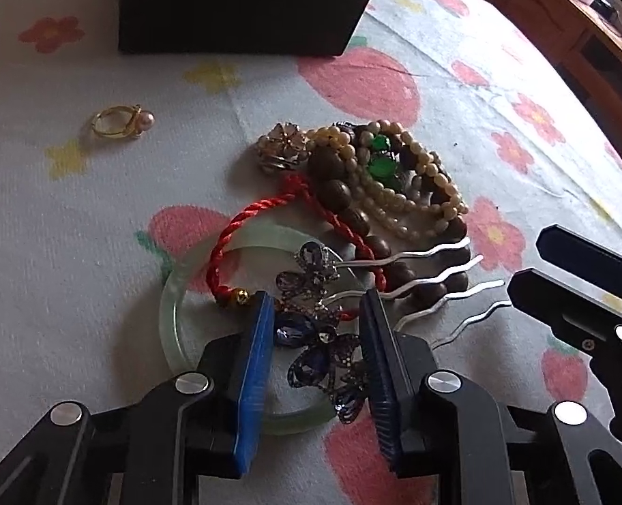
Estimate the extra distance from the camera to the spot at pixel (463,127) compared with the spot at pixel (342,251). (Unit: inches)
3.0

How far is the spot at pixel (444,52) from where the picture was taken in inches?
11.0

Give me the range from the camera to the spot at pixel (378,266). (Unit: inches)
5.9

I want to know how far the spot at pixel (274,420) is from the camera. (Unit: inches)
4.7

